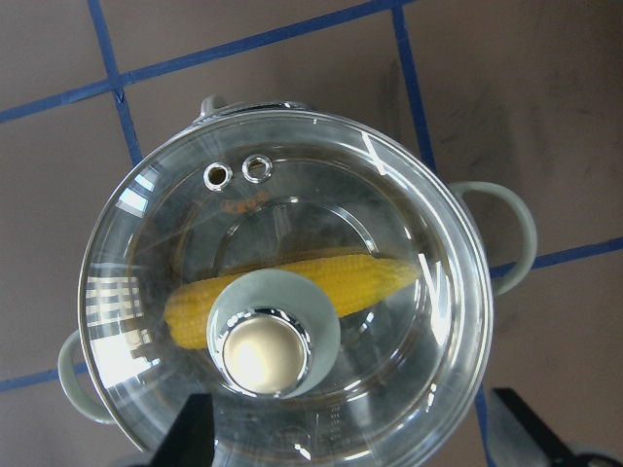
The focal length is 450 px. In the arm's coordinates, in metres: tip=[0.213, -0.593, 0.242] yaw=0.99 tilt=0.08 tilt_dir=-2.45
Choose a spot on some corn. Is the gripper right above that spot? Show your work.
Corn: at (355, 281)
Where the gripper would land: (348, 305)
Gap right in the image ≈ 0.005 m
Gap up in the image ≈ 0.015 m
Image right, in the arm's axes = (cos(yaw), sin(yaw)) = (cos(0.99), sin(0.99)) = (0.549, 0.836)
Image up, in the arm's axes = (-sin(yaw), cos(yaw)) = (-0.836, 0.549)
Move = gap right × image right + gap up × image up = 0.005 × (0.549, 0.836) + 0.015 × (-0.836, 0.549) = (-0.010, 0.012) m
New position = tip + move = (0.213, -0.593) + (-0.010, 0.012) = (0.203, -0.581) m
Length of the move = √((-0.010)² + 0.012²) = 0.016 m
Lined up (within 0.02 m)? 0.016 < 0.02, so yes
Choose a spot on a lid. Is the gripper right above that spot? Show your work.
Lid: at (382, 237)
Where the gripper would land: (348, 305)
Gap right in the image ≈ 0.026 m
Gap up in the image ≈ 0.043 m
Image right, in the arm's axes = (cos(yaw), sin(yaw)) = (cos(0.99), sin(0.99)) = (0.549, 0.836)
Image up, in the arm's axes = (-sin(yaw), cos(yaw)) = (-0.836, 0.549)
Move = gap right × image right + gap up × image up = 0.026 × (0.549, 0.836) + 0.043 × (-0.836, 0.549) = (-0.022, 0.045) m
New position = tip + move = (0.213, -0.593) + (-0.022, 0.045) = (0.191, -0.548) m
Length of the move = √((-0.022)² + 0.045²) = 0.050 m
Lined up (within 0.02 m)? 0.050 ≥ 0.02, so no
